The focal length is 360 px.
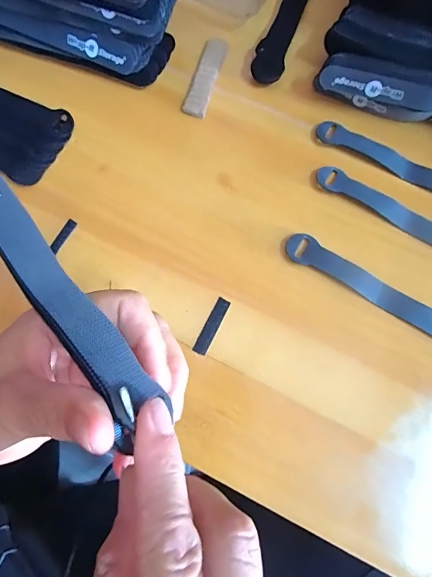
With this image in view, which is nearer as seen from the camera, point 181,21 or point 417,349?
point 417,349

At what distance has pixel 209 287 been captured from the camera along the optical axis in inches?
11.34

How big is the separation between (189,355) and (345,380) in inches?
4.70

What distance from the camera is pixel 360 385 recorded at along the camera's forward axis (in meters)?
0.269

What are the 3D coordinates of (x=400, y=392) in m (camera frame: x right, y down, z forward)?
(0.137, 0.077, 0.267)

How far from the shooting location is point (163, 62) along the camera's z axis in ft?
1.123

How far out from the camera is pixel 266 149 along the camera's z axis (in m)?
0.324

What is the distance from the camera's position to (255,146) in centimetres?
32.3

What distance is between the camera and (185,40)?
0.351 meters

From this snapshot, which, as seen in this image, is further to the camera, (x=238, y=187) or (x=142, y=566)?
(x=238, y=187)

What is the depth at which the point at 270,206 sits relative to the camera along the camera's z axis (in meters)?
0.309

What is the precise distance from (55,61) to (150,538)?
39.6cm

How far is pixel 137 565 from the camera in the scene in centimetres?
10.3

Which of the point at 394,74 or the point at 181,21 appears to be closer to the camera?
the point at 394,74

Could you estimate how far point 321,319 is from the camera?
282 mm

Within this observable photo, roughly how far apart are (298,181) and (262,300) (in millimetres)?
116

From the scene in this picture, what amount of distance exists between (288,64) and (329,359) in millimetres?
270

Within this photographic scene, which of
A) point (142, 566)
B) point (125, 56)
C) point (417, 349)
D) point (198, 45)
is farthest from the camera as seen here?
point (198, 45)

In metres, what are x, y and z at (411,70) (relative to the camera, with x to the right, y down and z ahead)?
(0.161, -0.179, 0.294)

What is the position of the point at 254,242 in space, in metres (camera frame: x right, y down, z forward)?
(0.032, -0.038, 0.296)

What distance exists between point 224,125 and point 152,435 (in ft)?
0.944

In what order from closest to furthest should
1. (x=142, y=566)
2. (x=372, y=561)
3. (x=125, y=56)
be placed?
(x=142, y=566) → (x=372, y=561) → (x=125, y=56)

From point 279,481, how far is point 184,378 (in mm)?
140
